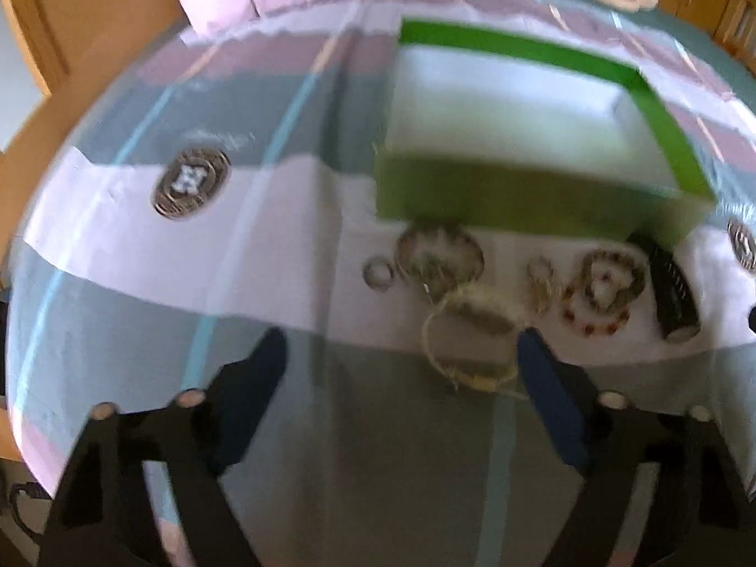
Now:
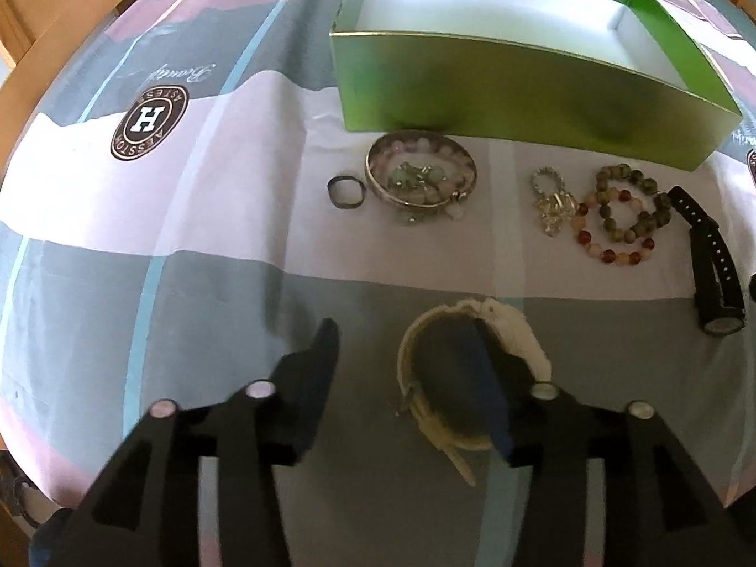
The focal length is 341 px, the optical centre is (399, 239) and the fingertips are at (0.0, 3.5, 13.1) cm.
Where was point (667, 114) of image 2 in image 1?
[647, 207]
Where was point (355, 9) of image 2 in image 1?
[389, 111]
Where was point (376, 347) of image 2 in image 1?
[401, 402]
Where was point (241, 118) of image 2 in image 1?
[284, 198]
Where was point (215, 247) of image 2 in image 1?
[264, 314]
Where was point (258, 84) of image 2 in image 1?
[299, 167]
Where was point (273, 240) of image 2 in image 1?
[317, 313]
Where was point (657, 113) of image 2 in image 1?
[639, 207]
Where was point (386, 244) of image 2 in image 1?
[409, 319]
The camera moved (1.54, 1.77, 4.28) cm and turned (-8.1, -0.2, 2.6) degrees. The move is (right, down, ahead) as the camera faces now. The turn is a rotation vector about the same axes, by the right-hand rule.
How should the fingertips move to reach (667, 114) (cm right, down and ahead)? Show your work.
Match in image 1: (647, 207)
Lens distortion: too large to triangulate
Estimated depth ≈ 15.1 cm
Right of the camera ≈ 16.6 cm
Down from the camera ≈ -7.8 cm
Offset = (right, down, depth) − fingertips = (16.6, -7.8, 15.1) − (0.0, 3.5, 13.1) = (16.6, -11.3, 2.0) cm
Is that point where the fingertips would close? no
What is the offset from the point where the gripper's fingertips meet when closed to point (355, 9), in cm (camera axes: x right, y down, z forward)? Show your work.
Match in image 1: (389, 111)
Lens distortion: too large to triangulate
Estimated depth ≈ 17.8 cm
Right of the camera ≈ -2.8 cm
Down from the camera ≈ -14.6 cm
Offset = (right, down, depth) − fingertips = (-2.8, -14.6, 17.8) − (0.0, 3.5, 13.1) = (-2.8, -18.1, 4.7) cm
Is that point where the fingertips would close? no
